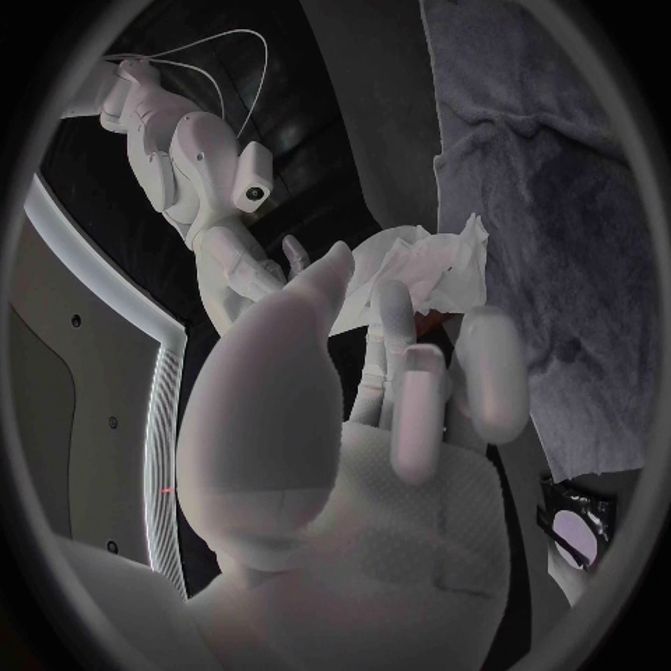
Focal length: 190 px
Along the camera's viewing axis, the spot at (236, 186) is 15.1 cm out.
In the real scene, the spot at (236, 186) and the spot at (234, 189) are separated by 0.5 cm, point to point.
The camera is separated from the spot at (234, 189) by 15.4 cm.
